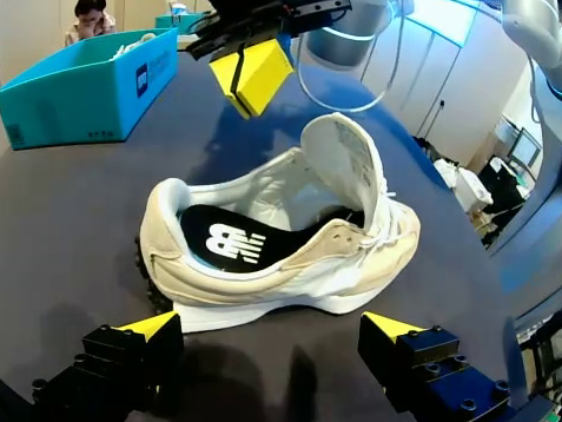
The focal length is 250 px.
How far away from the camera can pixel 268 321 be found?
0.684 feet

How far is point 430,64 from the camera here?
5.485 ft

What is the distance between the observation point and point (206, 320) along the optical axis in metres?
0.180

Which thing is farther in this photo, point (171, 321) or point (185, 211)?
point (185, 211)

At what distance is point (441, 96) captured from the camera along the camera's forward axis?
1.873 metres

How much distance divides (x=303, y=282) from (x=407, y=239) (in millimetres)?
130

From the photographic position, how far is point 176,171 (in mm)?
311

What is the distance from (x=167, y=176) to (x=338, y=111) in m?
0.446

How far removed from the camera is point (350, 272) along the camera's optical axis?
189 mm

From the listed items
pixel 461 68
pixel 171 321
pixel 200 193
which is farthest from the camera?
pixel 461 68

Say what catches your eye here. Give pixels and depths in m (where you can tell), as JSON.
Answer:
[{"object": "shoe", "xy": [276, 241], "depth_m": 0.197}, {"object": "dark insole", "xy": [235, 243], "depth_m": 0.178}, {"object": "tongue", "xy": [344, 162]}]

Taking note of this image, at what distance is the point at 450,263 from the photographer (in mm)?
309

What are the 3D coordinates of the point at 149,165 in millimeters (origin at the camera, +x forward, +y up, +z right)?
(309, 65, -183)

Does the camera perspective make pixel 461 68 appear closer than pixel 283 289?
No

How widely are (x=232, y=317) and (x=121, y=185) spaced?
223 millimetres

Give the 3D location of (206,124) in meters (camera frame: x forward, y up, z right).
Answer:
(0.405, 0.153, -0.129)

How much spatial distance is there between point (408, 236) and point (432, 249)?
137 mm

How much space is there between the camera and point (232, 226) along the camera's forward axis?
0.609ft
